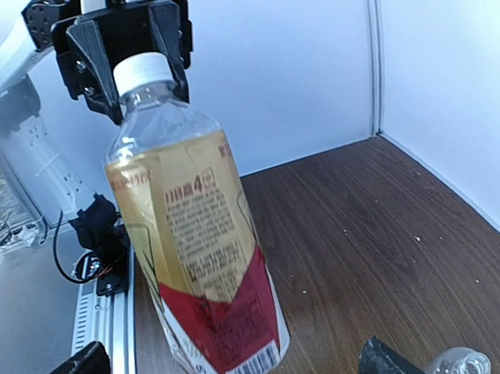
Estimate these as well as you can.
Operator: If the gripper's fingertips can go 110 millimeters, is the bottle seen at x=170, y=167 too far away to reach in a straight line? Answer in JSON.
Robot: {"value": false}
Operator: Given the location of the white cap seen at x=140, y=69, what camera-frame translation (left/right, up/down, forward/back) would bring the bottle seen at x=170, y=167 to it? Give it in millimeters. Use signs: + is left and up and forward. Answer in JSON.
Robot: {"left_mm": 18, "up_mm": 49, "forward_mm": 3}
